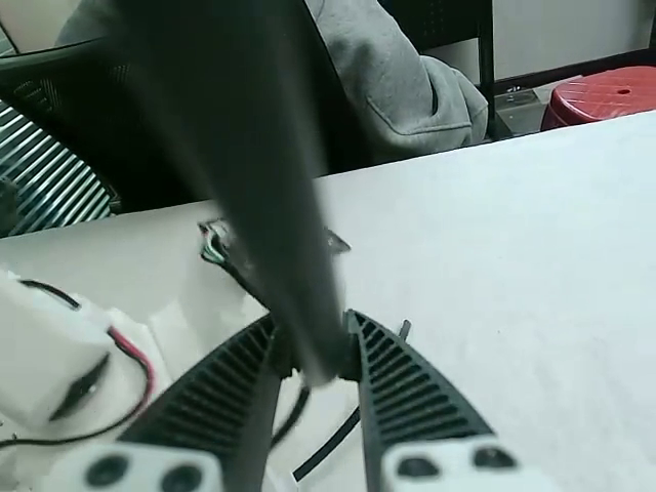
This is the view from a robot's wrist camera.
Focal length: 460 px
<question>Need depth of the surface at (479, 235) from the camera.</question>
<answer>13.8 inches</answer>
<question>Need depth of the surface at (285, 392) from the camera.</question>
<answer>11.2 inches</answer>
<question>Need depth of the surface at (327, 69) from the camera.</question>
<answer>20.4 inches</answer>
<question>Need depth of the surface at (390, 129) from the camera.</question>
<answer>22.3 inches</answer>
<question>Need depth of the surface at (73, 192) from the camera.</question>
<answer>32.9 inches</answer>
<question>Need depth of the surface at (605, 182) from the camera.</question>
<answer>14.1 inches</answer>
